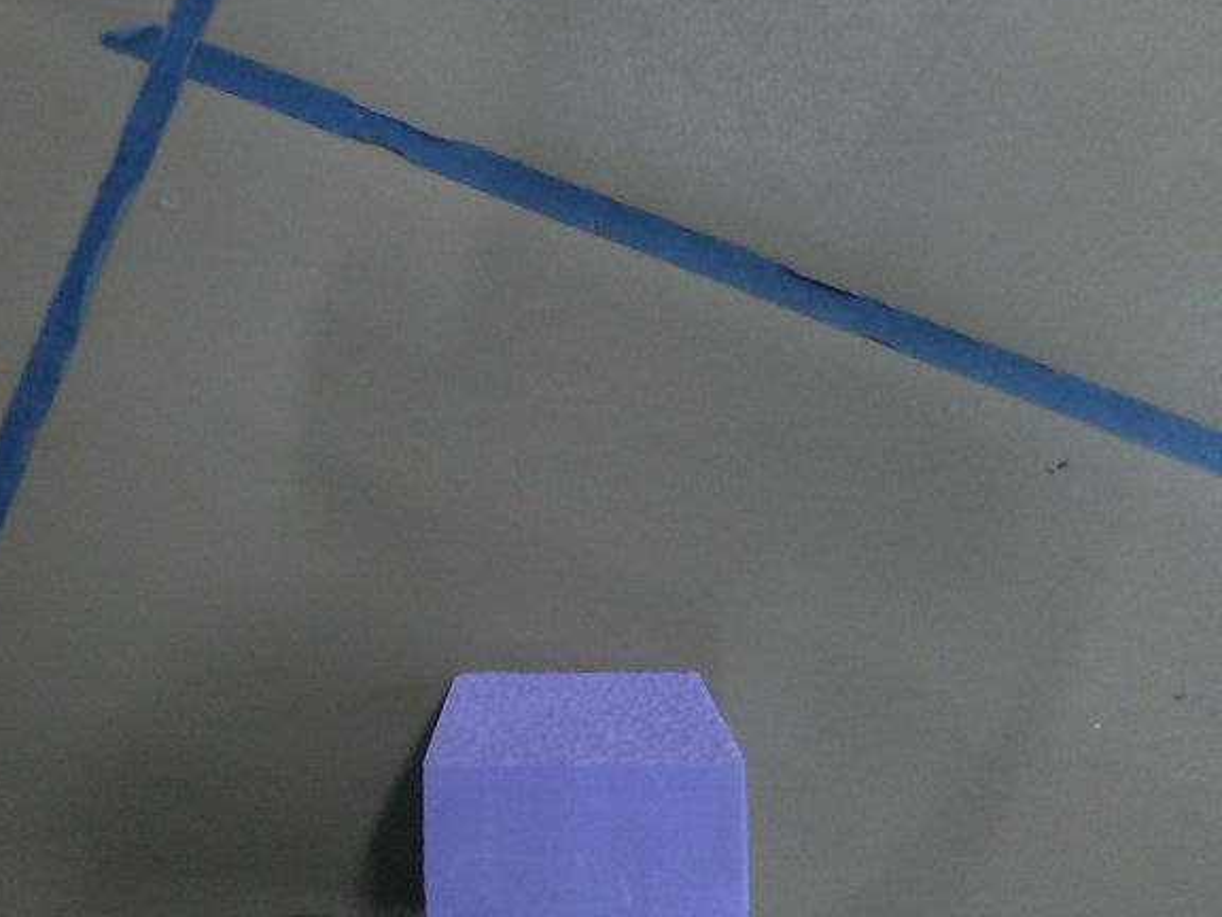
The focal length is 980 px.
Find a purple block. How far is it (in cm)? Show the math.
Position in the image: (582, 790)
Edge pixels: (425, 794), (743, 794)
Apparent size = 743 − 425 = 318 px
Physical size ≈ 5.9 cm
Distance from the camera = focal length × physical size ÷ apparent size = 980 × 5.9 ÷ 318 = 18.2 cm
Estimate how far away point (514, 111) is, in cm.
24.3
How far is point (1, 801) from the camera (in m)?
0.24
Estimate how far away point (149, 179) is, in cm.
24.3
